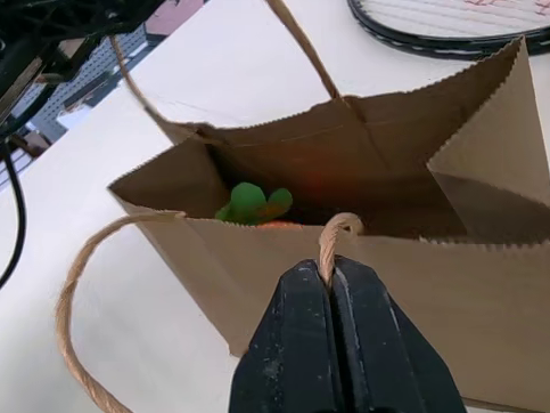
Q1. Given 0.1 m, is the point at x=74, y=70 nearer the camera than that? Return a boolean.
A1. False

Q2. Estimate the depth separation of the point at x=240, y=216 relative to the point at x=213, y=291.
A2. It's 0.04 m farther away.

Q3. Is the point at x=56, y=72 out past 0.3 m from the camera? Return a boolean.
A3. False

Q4. Where along the depth axis is the point at x=89, y=17, counting from the camera?
A4. It's 0.16 m away.

Q5. Measure the point at x=56, y=72 to the point at x=427, y=42, straight line.
A5. Close to 0.33 m.

Q6. Distance between the point at x=74, y=70 and the point at x=240, y=216 please
A6. It's about 0.12 m.

Q7. What's the depth of the point at x=433, y=6 in this frame?
A7. 0.46 m or so.

Q8. Let me check the distance from the point at x=433, y=6 to the point at x=213, y=291.
A8. The distance is about 0.39 m.

